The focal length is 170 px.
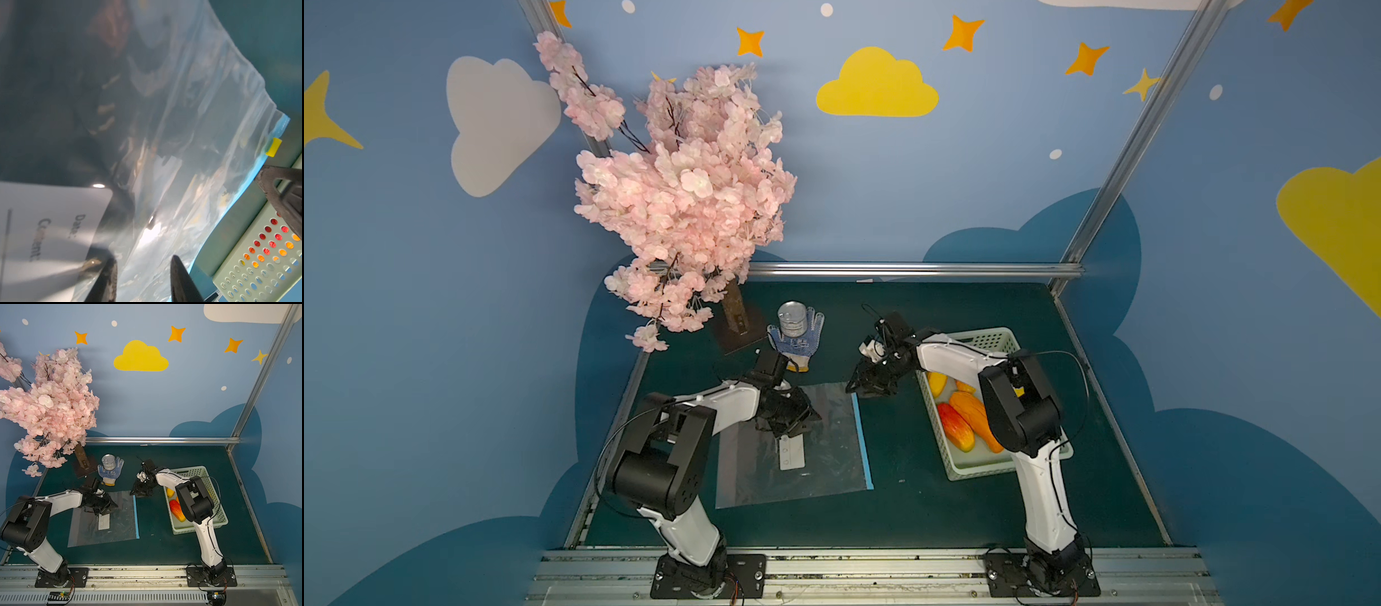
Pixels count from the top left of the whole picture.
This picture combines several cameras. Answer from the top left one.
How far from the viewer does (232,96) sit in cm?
7.9

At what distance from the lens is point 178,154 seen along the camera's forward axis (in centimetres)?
7.5

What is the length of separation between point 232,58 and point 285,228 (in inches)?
10.93

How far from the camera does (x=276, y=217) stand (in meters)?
0.25

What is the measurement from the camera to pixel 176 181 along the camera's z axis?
0.08 m

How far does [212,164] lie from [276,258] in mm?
261

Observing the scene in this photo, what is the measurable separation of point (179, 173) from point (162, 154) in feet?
0.06

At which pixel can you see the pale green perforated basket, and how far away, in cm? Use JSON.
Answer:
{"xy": [244, 272], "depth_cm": 27.8}

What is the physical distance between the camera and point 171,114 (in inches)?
2.49

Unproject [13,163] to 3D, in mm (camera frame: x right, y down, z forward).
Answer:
(-33, 3, 39)

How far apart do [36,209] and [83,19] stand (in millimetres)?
47

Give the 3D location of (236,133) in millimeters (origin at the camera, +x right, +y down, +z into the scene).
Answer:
(45, -8, 93)

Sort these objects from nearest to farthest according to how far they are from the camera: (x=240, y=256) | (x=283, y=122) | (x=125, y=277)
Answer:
1. (x=125, y=277)
2. (x=283, y=122)
3. (x=240, y=256)

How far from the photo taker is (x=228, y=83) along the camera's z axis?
0.07 meters

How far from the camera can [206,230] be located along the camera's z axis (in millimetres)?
135

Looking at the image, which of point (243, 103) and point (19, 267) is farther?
point (243, 103)

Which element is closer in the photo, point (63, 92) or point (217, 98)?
point (63, 92)

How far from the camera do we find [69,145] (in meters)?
0.04

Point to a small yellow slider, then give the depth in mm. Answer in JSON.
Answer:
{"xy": [273, 146], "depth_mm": 128}
